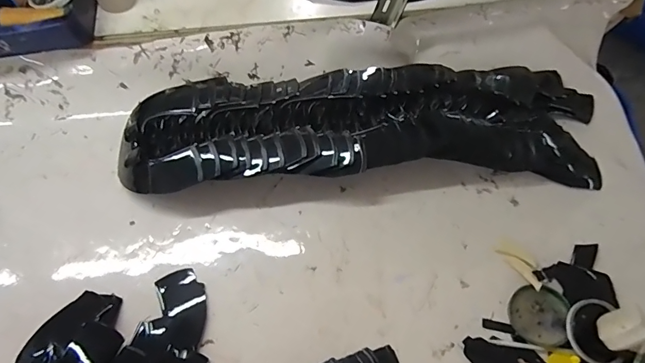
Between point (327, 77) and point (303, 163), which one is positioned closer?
point (303, 163)

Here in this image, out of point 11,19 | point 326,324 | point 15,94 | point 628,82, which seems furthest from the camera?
point 628,82

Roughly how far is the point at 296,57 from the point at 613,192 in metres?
0.544

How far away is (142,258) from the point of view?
0.594 metres

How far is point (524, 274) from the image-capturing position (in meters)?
0.564

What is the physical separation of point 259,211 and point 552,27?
1.853ft

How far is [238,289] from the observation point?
571 mm

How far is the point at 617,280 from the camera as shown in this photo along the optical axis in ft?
1.830

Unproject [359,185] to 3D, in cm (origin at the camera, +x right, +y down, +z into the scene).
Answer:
(5.7, 0.8, 64.5)

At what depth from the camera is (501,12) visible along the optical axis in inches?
27.54

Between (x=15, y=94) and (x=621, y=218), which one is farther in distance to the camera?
(x=15, y=94)

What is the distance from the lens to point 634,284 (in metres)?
0.554

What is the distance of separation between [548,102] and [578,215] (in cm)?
18.9

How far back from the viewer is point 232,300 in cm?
56.0

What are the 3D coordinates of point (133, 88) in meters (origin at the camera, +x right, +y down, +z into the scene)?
(-0.333, -0.161, 0.710)

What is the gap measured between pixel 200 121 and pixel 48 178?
11.15 inches

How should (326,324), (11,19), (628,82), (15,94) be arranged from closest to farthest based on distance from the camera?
1. (326,324)
2. (11,19)
3. (15,94)
4. (628,82)

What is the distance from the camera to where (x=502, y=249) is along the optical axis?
589mm

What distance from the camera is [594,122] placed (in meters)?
0.690

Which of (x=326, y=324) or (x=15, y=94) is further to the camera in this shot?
(x=15, y=94)

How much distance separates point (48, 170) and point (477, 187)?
710mm

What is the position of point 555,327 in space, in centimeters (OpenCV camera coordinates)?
(30.7, 19.4, 53.6)

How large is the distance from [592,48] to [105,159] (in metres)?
0.861
